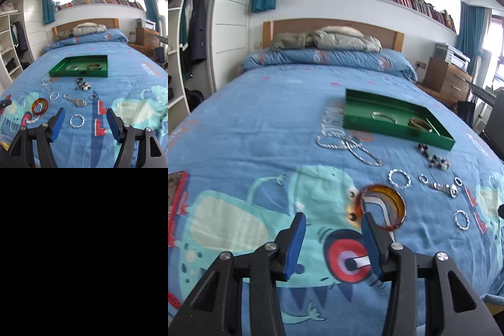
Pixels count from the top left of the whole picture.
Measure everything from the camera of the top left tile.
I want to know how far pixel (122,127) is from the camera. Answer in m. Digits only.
0.066
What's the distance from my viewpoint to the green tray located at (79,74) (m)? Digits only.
0.349
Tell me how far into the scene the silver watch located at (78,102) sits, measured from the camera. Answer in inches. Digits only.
9.3
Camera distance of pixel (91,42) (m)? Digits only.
1.203
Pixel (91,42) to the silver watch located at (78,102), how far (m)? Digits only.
1.231
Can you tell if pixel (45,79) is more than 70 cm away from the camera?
No
